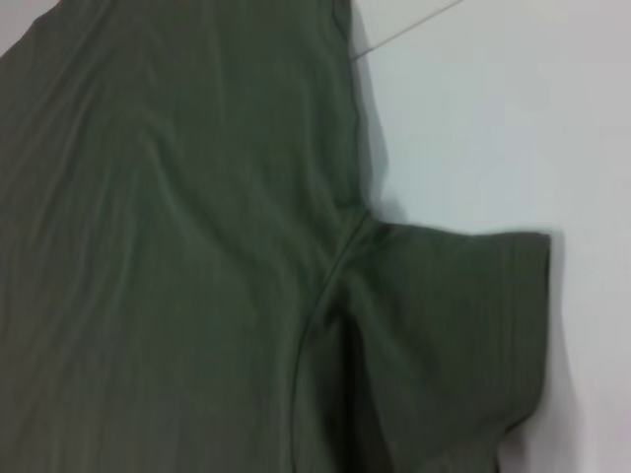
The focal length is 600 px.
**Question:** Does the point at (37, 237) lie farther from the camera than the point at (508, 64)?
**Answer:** yes

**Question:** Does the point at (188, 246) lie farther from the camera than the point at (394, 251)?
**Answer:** yes

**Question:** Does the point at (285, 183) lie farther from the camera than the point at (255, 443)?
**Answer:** yes

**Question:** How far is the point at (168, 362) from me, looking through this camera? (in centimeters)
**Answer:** It's about 37.1 centimetres away.

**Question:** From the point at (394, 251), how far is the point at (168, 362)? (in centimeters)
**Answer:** Straight line: 16.6 centimetres.

